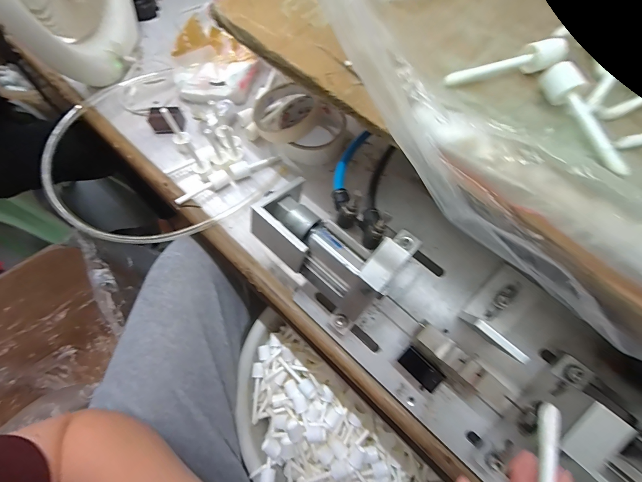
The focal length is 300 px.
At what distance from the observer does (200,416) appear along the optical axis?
357 millimetres

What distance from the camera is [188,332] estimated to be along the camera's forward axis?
0.371 meters

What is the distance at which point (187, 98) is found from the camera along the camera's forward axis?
0.411m

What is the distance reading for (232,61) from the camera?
417 mm

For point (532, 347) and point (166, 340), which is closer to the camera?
point (532, 347)

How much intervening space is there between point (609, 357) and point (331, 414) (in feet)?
1.020

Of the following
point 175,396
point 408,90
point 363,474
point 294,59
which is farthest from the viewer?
point 363,474

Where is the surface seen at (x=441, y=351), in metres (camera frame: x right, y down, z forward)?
(0.094, 0.087, 0.232)

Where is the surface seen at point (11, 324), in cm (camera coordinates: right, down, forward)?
(-68.8, 18.6, 65.8)

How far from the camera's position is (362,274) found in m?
0.215

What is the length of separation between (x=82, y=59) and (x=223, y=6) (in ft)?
0.895

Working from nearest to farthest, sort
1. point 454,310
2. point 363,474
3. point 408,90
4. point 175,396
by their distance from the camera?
point 408,90 < point 454,310 < point 175,396 < point 363,474

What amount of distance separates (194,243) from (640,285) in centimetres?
42.5

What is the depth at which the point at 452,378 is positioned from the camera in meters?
0.251

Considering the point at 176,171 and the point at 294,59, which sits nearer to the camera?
the point at 294,59

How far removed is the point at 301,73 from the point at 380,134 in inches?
3.16

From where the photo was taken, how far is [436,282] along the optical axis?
0.266m

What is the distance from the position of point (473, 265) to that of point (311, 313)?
0.504 ft

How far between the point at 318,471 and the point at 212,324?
24.0cm

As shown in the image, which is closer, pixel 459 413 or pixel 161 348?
pixel 459 413

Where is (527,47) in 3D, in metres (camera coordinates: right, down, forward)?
(0.146, -0.136, 0.209)

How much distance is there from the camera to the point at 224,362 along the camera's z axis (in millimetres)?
394

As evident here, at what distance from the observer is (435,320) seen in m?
0.261
